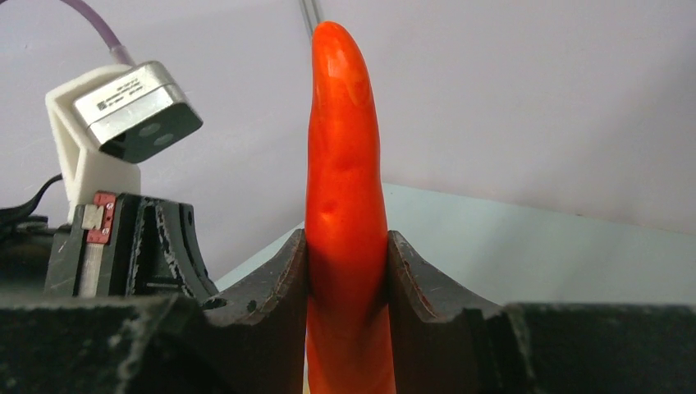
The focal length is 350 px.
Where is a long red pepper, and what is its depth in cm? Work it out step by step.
Pixel: (349, 338)
Edge pixels: (306, 210), (384, 206)
Apparent size = sqrt((384 - 306)^2 + (210 - 206)^2) = 78 px
Physical size: about 2.7 cm
Depth = focal length * physical size / apparent size = 350 * 2.7 / 78 = 12.1 cm
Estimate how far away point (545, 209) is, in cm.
62.4
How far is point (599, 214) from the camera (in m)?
0.578
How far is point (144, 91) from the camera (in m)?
0.155
